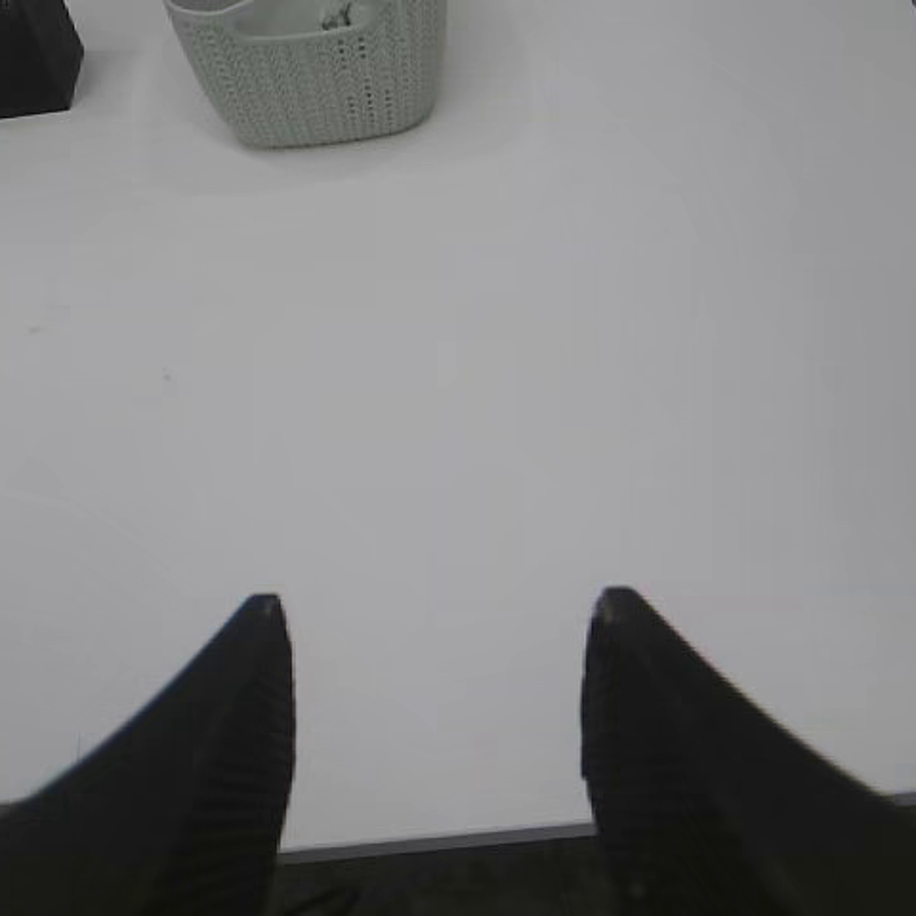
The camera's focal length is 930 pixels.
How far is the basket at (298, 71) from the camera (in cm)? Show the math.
True size ≈ 13.1 cm
Opposite edges: (197, 73), (437, 73)
Size in pixels = 437 - 197 = 240 px
Depth = focal length × true size / size in pixels = 930 × 13.1 / 240 = 50.8 cm
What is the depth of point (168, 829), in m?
0.071
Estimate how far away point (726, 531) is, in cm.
37.4
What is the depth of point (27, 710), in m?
0.355
